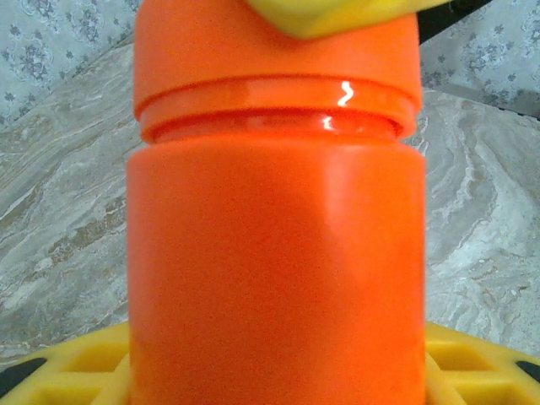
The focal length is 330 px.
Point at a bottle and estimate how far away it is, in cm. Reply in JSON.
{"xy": [270, 278], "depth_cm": 4.6}
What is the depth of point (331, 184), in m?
0.045
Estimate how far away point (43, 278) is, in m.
0.327
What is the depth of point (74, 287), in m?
0.324
